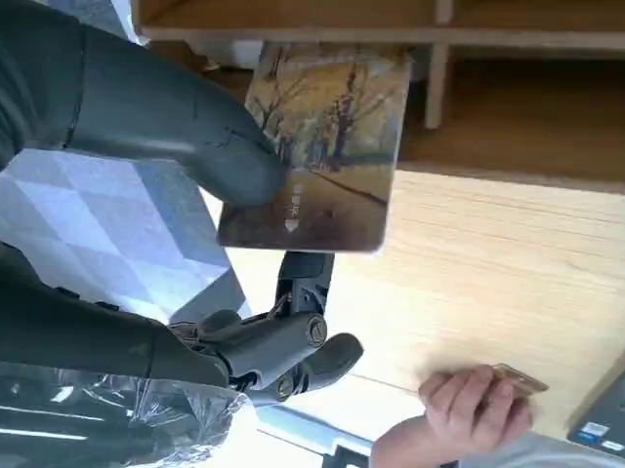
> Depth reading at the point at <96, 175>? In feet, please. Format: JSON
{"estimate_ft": 5.9}
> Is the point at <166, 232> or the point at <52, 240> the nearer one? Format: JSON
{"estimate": "point at <166, 232>"}
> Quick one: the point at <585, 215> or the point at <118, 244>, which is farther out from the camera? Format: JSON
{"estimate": "point at <118, 244>"}
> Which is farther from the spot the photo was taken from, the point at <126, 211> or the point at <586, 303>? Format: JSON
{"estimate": "point at <126, 211>"}
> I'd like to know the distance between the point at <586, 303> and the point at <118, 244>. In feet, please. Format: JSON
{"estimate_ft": 7.4}
